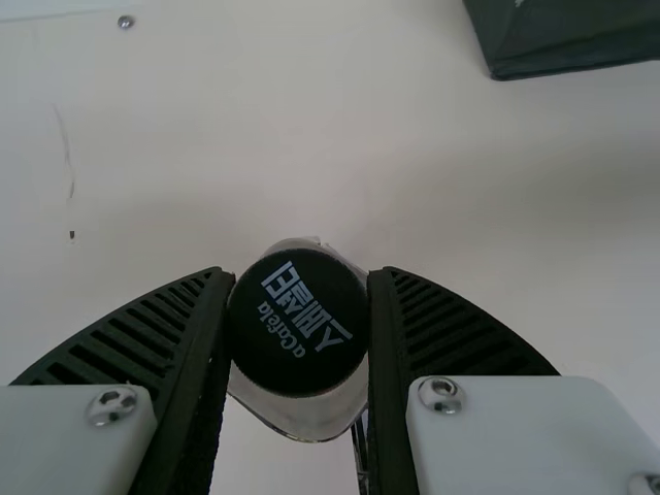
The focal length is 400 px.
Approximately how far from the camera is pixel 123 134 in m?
0.333

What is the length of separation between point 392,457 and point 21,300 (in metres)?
0.326

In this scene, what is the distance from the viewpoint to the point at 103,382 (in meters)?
0.077

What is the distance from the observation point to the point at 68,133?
1.095ft

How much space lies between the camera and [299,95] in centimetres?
34.4

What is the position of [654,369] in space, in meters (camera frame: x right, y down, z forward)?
(0.223, 0.088, 0.273)

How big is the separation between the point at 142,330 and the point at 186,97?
0.989 ft

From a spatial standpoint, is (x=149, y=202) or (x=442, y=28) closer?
(x=149, y=202)

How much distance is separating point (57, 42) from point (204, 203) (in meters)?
0.219

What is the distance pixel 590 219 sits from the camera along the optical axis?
1.011 ft

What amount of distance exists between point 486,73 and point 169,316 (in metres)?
0.349

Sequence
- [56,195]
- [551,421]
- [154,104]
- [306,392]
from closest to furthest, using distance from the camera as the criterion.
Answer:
[551,421] → [306,392] → [56,195] → [154,104]

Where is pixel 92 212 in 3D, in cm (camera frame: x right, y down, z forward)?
(-18.6, -2.2, 31.2)

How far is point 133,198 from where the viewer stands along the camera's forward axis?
1.034ft

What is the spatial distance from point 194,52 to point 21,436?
14.43 inches

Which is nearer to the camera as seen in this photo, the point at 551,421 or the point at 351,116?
the point at 551,421

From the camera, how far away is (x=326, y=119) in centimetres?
33.7

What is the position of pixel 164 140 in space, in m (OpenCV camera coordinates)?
(-0.137, -0.083, 0.331)

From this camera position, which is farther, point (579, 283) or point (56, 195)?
point (56, 195)

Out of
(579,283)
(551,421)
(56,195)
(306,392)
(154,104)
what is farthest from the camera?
(154,104)

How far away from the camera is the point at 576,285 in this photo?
0.958ft

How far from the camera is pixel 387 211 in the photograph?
0.311m

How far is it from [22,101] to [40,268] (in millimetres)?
156
